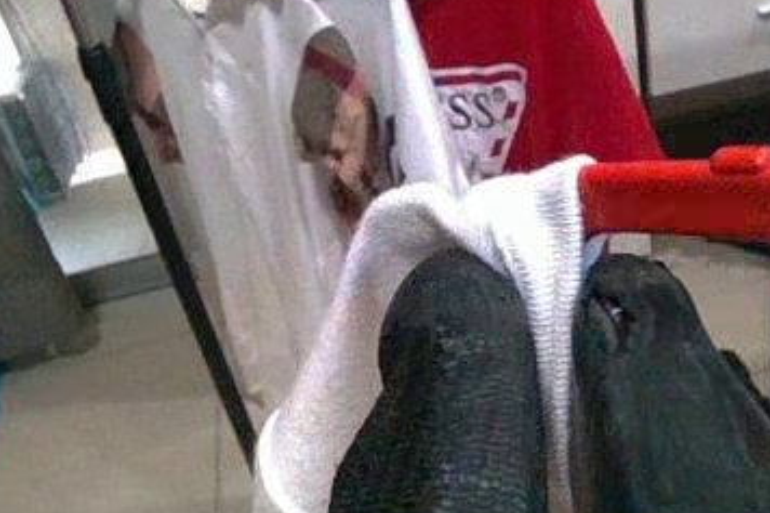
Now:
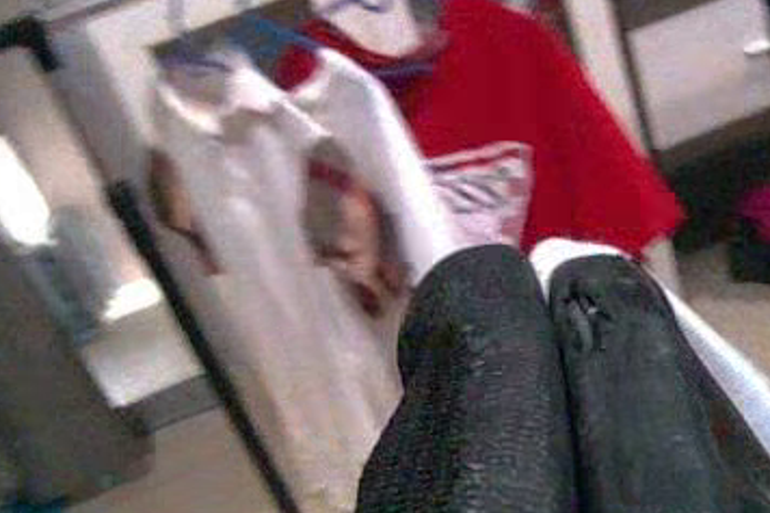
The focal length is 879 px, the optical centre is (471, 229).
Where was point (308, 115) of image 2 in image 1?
[312, 1]
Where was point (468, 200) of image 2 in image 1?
[462, 116]
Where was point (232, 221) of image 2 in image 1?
[207, 106]
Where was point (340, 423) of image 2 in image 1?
[295, 323]
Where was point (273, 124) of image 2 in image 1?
[272, 6]
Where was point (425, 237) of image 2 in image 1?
[408, 150]
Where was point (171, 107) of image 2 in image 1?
out of view
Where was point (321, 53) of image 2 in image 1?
out of view
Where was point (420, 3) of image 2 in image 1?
out of view
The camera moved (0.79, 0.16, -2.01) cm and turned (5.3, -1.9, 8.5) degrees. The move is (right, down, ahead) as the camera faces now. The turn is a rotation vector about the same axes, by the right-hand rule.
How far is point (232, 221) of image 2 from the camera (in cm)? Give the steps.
In image 1: (207, 106)
Lens distortion: small
Corrected for the turn = (207, 106) rotated by (-5.3, 1.9, -8.5) degrees = (231, 226)
Parallax in y = 226 - 221 = 5 px, too small to triangulate
Depth by eye: about 83.3 cm
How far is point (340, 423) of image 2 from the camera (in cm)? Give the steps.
In image 1: (295, 323)
Lens distortion: small
Corrected for the turn = (295, 323) rotated by (-5.3, 1.9, -8.5) degrees = (345, 428)
Parallax in x = 345 - 340 = 5 px, too small to triangulate
Depth by eye: about 87.9 cm
